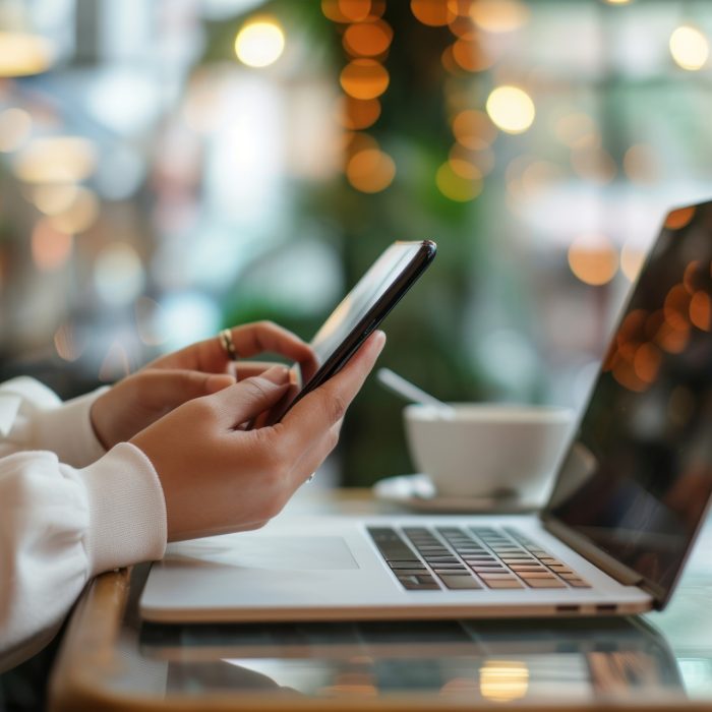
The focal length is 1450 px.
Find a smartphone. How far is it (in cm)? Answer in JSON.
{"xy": [361, 313], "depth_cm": 73.1}
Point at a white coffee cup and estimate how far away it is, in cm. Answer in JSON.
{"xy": [487, 448], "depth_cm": 94.9}
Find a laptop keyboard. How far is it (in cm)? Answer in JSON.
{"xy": [469, 559], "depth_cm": 69.4}
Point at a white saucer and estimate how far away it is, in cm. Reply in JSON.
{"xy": [432, 502], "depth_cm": 93.6}
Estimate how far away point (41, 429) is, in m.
0.875
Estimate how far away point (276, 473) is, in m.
0.675
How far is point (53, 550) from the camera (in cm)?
63.5
